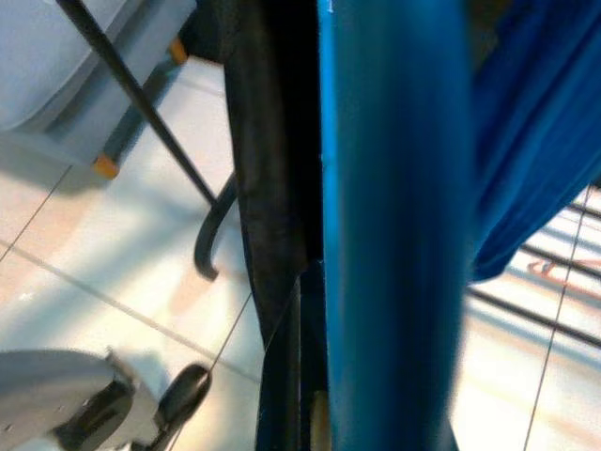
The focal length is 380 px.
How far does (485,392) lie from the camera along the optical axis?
0.645m

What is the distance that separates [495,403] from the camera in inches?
25.09

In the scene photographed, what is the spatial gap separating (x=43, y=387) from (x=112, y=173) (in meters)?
0.642

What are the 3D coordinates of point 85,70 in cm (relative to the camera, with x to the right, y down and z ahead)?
(-35.7, -24.6, 63.1)

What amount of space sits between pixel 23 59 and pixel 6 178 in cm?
50.7

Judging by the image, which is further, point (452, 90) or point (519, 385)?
point (519, 385)

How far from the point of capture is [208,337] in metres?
0.732

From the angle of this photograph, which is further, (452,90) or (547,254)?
(547,254)

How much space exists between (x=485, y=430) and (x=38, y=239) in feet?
3.207

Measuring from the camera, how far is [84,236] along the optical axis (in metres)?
0.846

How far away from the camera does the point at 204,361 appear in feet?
2.351

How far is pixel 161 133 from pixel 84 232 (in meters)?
0.516

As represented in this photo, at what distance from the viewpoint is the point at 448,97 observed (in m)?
0.061

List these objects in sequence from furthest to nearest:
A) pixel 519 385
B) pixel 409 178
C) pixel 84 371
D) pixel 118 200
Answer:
pixel 118 200 → pixel 519 385 → pixel 84 371 → pixel 409 178

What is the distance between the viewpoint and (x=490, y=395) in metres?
0.643

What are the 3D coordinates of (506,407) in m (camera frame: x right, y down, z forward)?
(0.347, 0.317, 0.634)

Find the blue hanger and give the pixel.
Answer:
(393, 226)

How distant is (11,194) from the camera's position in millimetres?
909
